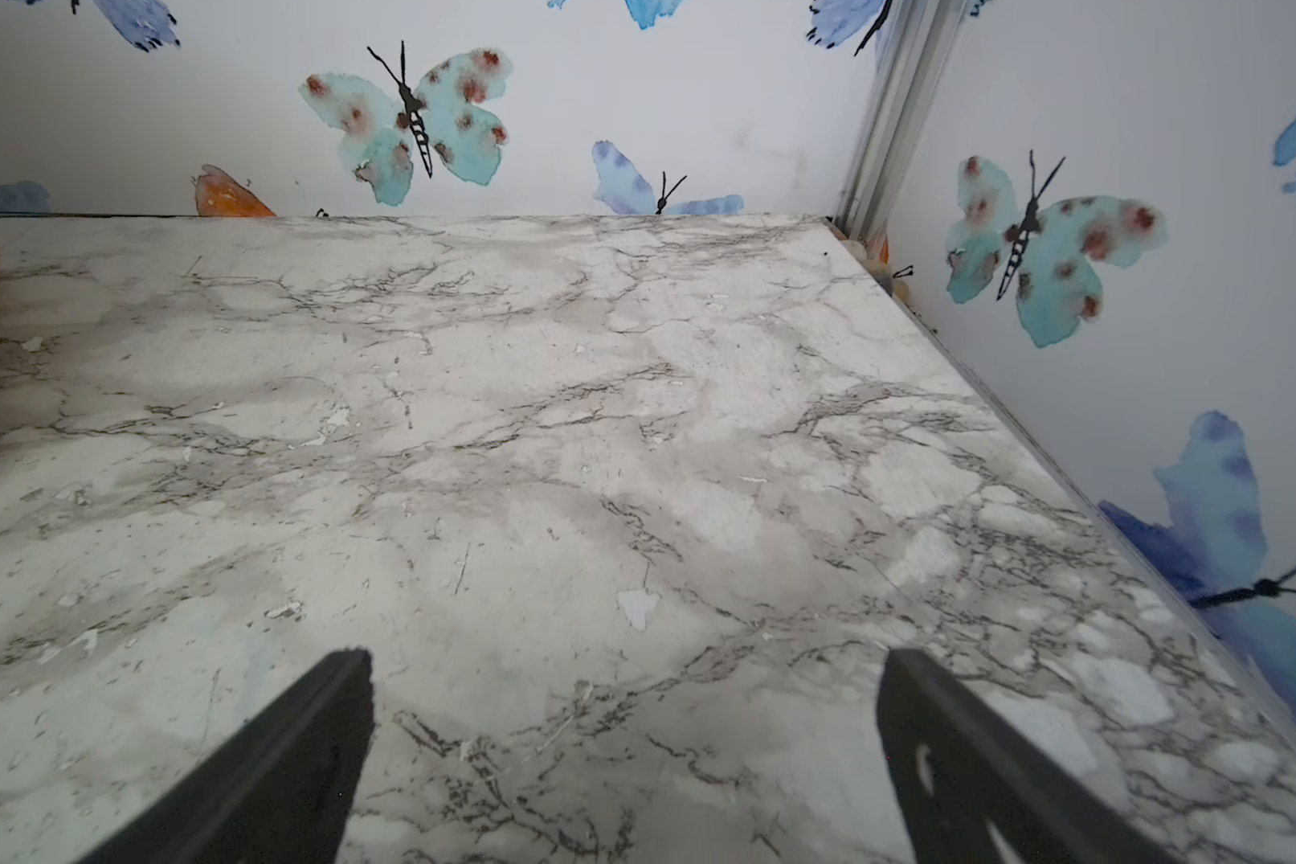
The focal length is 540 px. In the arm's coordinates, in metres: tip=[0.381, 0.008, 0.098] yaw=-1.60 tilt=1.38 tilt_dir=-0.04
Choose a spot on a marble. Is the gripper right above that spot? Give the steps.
Marble: pixel (603, 464)
Going straight down, the gripper lands at: (591, 846)
Error right in the image ≈ 0.000 m
Error up in the image ≈ 0.130 m
Image right, in the arm's axes = (cos(yaw), sin(yaw)) = (cos(-1.60), sin(-1.60)) = (-0.029, -1.000)
Image up, in the arm's axes = (-sin(yaw), cos(yaw)) = (1.000, -0.029)
Move = error right × image right + error up × image up = 0.000 × (-0.029, -1.000) + 0.130 × (1.000, -0.029) = (0.130, -0.004) m
Goal = tip + move = (0.381, 0.008) + (0.130, -0.004) = (0.511, 0.004) m
Length of the move = √(0.130² + (-0.004)²) = 0.130 m
Lined up (within 0.02 m)? 0.130 ≥ 0.02, so no
